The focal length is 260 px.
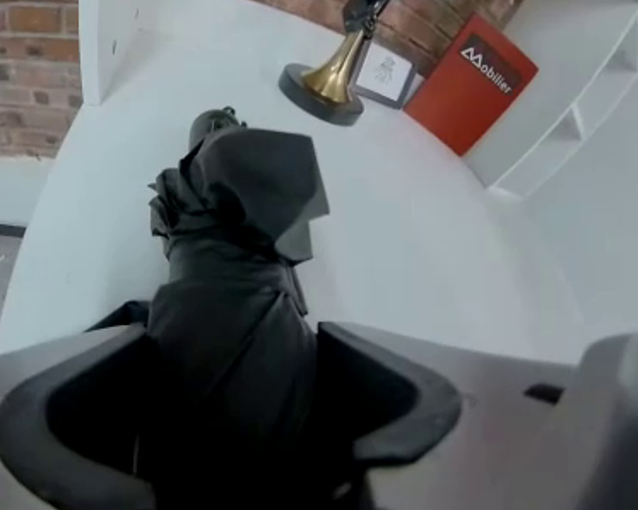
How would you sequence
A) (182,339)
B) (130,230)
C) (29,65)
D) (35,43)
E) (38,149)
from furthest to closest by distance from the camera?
(38,149), (29,65), (35,43), (130,230), (182,339)

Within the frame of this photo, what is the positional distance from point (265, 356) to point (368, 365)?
37 millimetres

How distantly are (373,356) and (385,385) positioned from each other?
0.035ft

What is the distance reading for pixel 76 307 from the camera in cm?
9.3

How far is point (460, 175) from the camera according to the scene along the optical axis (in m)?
0.50

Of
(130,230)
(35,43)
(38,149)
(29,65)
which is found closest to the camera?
(130,230)

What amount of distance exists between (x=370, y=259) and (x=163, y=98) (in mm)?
243

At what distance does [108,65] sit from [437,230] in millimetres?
397

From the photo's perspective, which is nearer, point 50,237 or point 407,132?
point 50,237

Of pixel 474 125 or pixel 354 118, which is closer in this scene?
pixel 354 118

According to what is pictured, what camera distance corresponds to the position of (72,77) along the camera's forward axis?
0.28m

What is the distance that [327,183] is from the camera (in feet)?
0.81

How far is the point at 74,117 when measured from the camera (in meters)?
0.35

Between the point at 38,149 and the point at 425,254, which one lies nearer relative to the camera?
the point at 425,254

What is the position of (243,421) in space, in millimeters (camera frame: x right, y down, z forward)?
(-24, 64, 90)

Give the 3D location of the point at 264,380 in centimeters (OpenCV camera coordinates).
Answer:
(-1.8, 4.8, 9.6)

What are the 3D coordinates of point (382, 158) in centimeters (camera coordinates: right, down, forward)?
(9.0, -12.7, 34.4)

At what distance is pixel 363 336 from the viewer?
0.366ft

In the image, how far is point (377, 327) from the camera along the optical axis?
0.20 m

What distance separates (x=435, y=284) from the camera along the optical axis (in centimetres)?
26.5

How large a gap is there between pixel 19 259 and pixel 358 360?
17.0 centimetres

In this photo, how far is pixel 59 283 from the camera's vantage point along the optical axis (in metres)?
0.09

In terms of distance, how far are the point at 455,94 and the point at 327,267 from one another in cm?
52.1
